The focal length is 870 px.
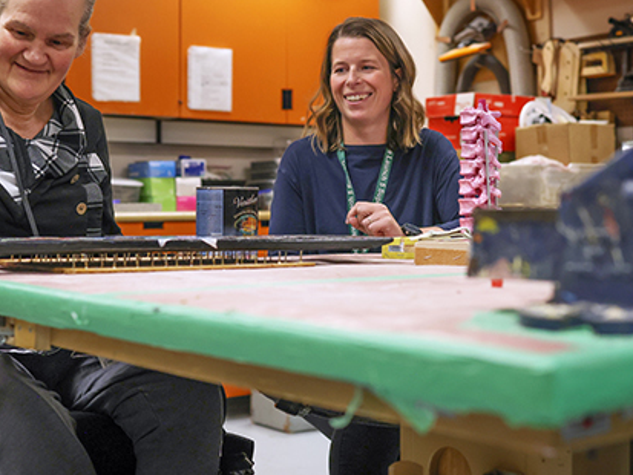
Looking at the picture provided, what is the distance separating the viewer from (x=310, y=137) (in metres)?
2.20

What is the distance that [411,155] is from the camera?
2.09m

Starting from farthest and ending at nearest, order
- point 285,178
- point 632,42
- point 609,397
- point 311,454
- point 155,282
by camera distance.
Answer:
1. point 632,42
2. point 311,454
3. point 285,178
4. point 155,282
5. point 609,397

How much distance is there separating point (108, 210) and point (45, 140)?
0.19m

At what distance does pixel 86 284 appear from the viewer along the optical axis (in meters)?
0.94

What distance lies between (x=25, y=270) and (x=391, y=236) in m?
0.76

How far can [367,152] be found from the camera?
211 cm

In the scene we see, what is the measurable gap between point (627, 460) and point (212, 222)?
0.71 m

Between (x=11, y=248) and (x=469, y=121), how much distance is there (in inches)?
37.8

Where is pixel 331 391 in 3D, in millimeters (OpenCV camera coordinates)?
(11, 115, 659)

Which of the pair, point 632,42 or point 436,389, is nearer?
point 436,389

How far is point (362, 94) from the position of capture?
2116 mm

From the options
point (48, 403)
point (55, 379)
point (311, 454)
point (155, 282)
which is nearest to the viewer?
point (155, 282)

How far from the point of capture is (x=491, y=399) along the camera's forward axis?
489 millimetres

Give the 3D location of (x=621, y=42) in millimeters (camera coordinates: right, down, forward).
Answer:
(1246, -800, 3595)

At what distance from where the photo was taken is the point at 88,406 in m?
1.32

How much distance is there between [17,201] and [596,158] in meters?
2.61

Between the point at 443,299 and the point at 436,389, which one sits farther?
the point at 443,299

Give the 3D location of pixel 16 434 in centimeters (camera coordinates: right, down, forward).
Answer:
(-39, 25, 112)

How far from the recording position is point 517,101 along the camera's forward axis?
3547 millimetres

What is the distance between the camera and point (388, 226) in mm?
1700

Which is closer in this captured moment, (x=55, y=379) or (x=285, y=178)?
(x=55, y=379)

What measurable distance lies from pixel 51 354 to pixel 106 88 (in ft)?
8.68
